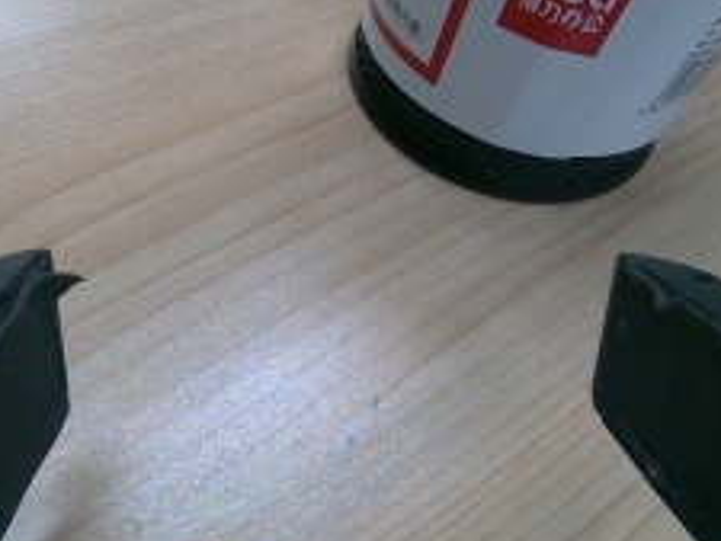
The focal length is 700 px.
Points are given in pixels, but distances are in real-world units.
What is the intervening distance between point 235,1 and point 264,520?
0.469 feet

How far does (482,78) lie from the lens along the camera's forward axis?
5.95 inches

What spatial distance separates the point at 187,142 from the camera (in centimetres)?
16.2

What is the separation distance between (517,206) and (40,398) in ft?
0.394

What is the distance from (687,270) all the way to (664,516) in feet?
0.202

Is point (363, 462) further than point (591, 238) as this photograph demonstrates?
No

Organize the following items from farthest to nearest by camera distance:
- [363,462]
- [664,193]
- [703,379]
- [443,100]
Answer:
[664,193] > [443,100] > [363,462] > [703,379]

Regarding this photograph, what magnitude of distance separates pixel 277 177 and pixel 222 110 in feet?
0.081

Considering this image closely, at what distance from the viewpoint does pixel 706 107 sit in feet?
0.681

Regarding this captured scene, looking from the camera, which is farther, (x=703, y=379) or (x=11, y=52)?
(x=11, y=52)

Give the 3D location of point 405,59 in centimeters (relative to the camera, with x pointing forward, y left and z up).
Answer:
(16.1, -1.0, 4.8)

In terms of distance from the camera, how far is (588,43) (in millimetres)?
139

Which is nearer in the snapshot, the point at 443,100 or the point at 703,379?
the point at 703,379

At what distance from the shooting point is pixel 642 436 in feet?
0.317

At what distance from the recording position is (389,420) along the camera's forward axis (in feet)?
0.437

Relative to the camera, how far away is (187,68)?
17.6cm

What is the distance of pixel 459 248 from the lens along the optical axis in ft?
0.527

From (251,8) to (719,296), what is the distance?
150mm

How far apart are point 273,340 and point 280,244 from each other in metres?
0.024

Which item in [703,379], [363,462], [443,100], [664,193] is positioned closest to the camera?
[703,379]

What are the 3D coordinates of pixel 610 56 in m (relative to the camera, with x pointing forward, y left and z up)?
(0.141, -0.047, 0.041)

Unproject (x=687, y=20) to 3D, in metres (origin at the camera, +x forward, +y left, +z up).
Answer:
(0.136, -0.059, 0.046)

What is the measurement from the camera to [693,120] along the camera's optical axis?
8.00 inches
